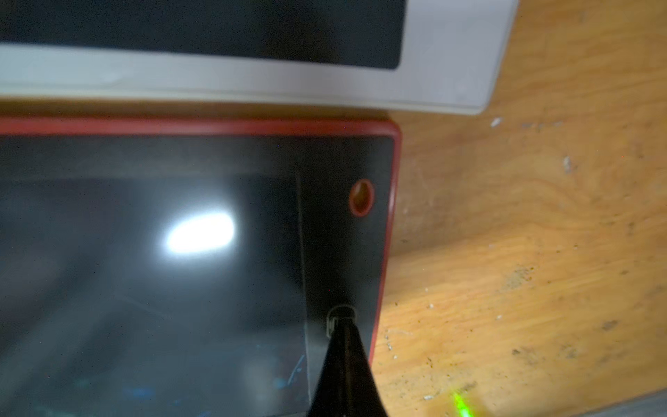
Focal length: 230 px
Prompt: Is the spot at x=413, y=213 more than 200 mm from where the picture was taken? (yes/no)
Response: No

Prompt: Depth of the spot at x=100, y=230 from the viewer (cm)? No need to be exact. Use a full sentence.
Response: In camera coordinates, the spot at x=100, y=230 has a depth of 6 cm.

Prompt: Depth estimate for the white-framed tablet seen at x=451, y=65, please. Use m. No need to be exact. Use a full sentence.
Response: From the lens, the white-framed tablet seen at x=451, y=65 is about 0.06 m away.

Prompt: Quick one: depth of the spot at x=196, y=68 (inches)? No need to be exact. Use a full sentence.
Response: From where the picture was taken, the spot at x=196, y=68 is about 2 in away.

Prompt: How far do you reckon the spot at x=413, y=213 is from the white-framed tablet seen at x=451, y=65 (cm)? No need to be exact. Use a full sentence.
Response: The 3D distance between the spot at x=413, y=213 and the white-framed tablet seen at x=451, y=65 comes to 4 cm.

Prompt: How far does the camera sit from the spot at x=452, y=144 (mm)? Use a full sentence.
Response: The spot at x=452, y=144 has a depth from the camera of 68 mm.

